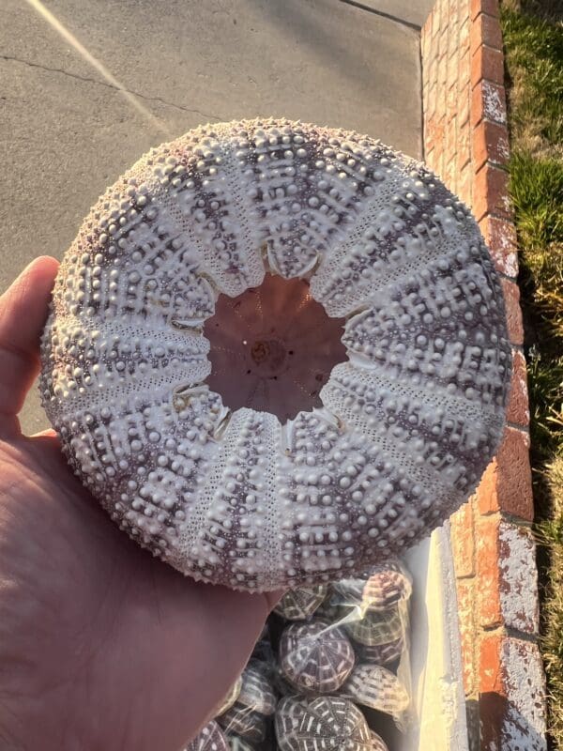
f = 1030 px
Not the pixel distance, the real one: how far is the point at x=27, y=559 from the shell in container at x=315, y=656 in cm? A rough figure will do.

22 centimetres

How far does the shell in container at x=315, y=656 lie from the point of view of this shot in cm? A rough figure will do.

60 centimetres

dist the point at x=49, y=126 to the point at x=2, y=214 in cm? A rough figure will do.

9 centimetres

Guess how far the point at x=2, y=214 is from the lens. Measure in cm. A rough figure will do.

74 centimetres

How much distance separates the camera from the point at x=49, y=126 in cm? A rough figure will do.

78 centimetres

